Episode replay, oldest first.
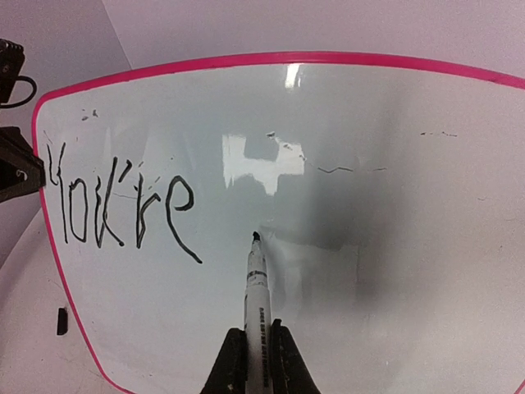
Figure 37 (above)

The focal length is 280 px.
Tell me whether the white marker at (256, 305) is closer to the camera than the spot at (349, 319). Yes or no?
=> yes
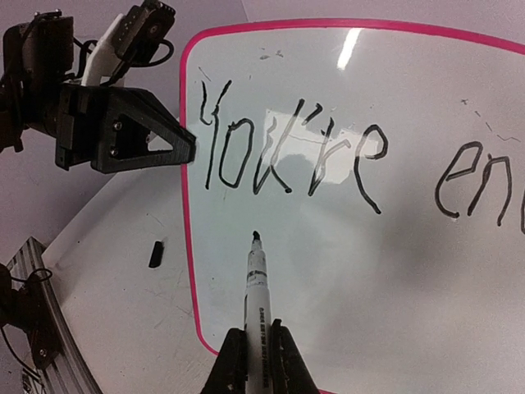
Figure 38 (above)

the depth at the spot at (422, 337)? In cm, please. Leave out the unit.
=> 16.4
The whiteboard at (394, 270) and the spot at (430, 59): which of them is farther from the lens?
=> whiteboard at (394, 270)
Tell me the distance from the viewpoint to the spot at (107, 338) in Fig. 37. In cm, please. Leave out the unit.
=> 20.9
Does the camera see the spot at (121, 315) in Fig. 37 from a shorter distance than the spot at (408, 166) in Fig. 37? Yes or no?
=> no
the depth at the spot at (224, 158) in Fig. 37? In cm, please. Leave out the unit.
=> 14.1
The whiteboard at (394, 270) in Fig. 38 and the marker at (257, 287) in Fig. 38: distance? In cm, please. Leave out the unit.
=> 10.6
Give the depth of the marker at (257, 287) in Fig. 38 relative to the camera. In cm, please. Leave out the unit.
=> 10.4
